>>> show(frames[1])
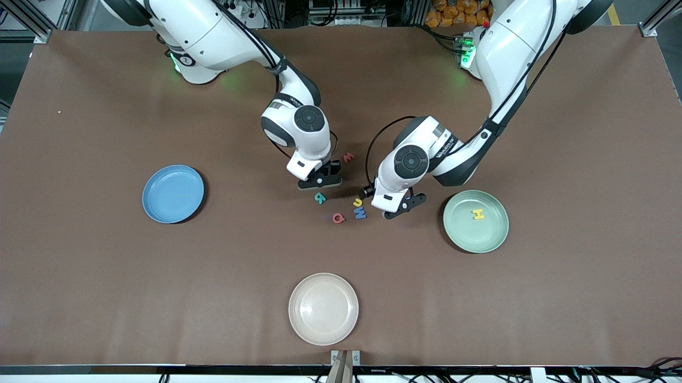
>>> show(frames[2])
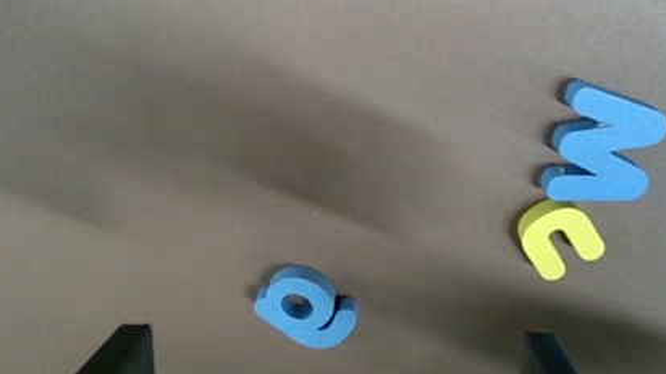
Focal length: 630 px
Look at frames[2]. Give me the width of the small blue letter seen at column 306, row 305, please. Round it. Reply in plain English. Approximately 0.03 m.
